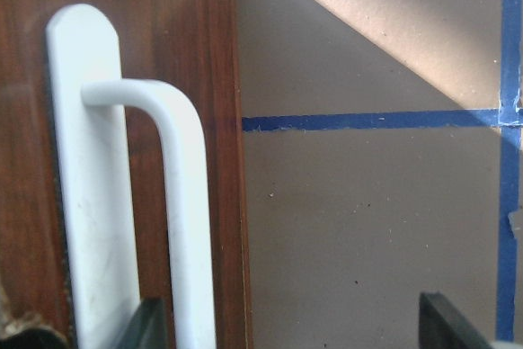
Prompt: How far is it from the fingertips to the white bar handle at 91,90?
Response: ~4.1 inches

